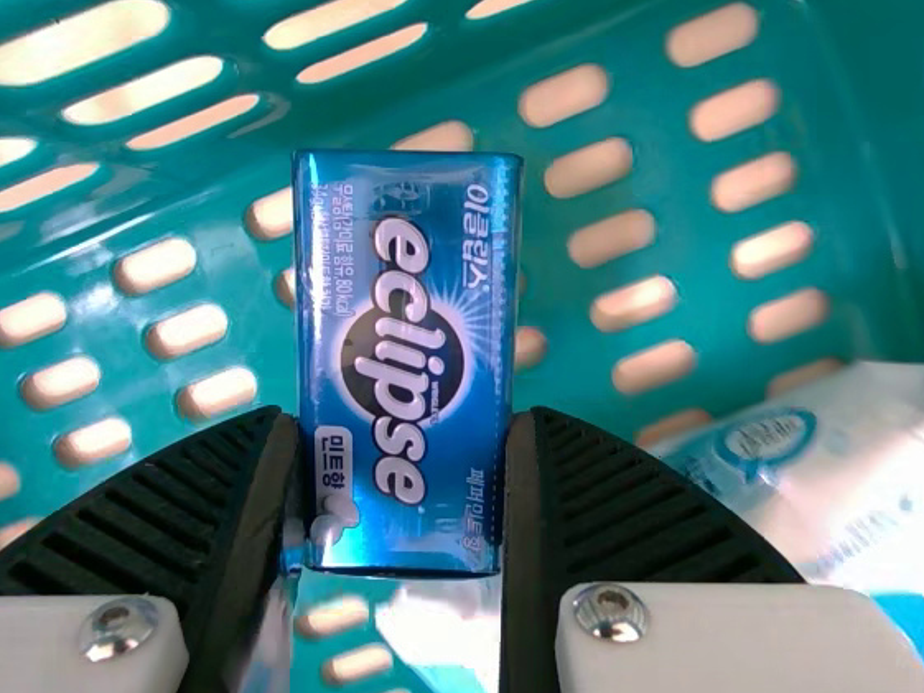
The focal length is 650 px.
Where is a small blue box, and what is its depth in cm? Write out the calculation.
Location: (406, 237)
Endpoints: (400, 569), (407, 154)
Size in pixels = sqrt((407 - 400)**2 + (569 - 154)**2) = 415 px
True size ~ 7.4 cm
Distance = focal length * true size / size in pixels = 650 * 7.4 / 415 = 11.6 cm
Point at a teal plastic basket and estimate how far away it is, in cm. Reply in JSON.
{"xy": [840, 81], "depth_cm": 15.3}
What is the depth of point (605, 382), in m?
0.171
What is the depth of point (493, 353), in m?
0.113
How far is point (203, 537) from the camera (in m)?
0.087
